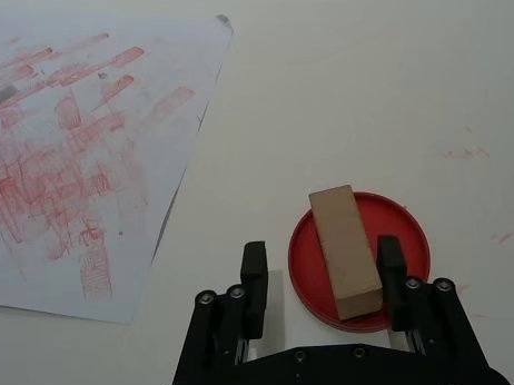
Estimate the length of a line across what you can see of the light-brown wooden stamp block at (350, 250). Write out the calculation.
True span ≈ 1.7 cm
Edge pixels: (325, 257), (369, 246)
Apparent span = sqrt((369 - 325)^2 + (257 - 246)^2) = 45 px
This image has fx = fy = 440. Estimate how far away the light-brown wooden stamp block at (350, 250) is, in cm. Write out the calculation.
Distance from the camera = focal length * true span / apparent span = 440 * 1.7 / 45 = 16.6 cm
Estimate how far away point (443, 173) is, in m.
0.24
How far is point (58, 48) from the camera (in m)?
0.30
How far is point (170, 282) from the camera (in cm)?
20.7
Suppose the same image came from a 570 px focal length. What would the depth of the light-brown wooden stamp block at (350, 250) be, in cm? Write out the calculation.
Distance from the camera = focal length * true span / apparent span = 570 * 1.7 / 45 = 21.5 cm
